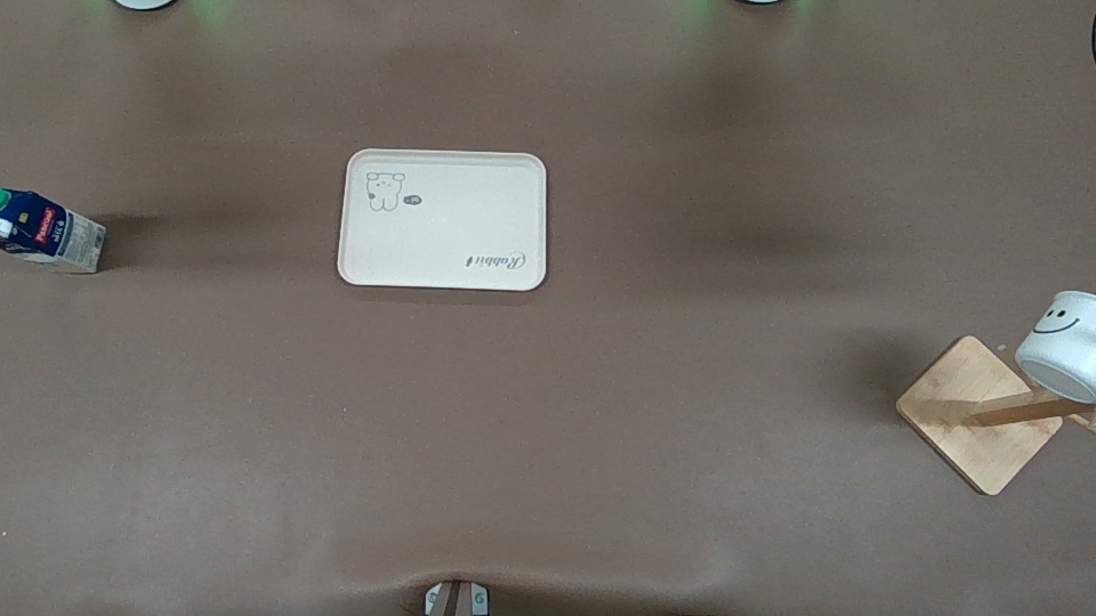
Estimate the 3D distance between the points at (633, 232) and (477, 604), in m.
0.56
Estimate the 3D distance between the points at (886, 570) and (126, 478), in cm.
100.0
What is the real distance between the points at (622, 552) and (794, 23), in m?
0.88
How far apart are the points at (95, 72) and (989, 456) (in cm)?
143.2
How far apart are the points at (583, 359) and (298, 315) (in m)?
0.41
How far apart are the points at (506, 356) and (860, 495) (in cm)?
49.8
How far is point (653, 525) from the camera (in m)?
0.98
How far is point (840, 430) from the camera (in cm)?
102.1
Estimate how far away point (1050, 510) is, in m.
0.98
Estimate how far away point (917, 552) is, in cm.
96.2
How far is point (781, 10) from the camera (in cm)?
125.5
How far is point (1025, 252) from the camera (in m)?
1.10
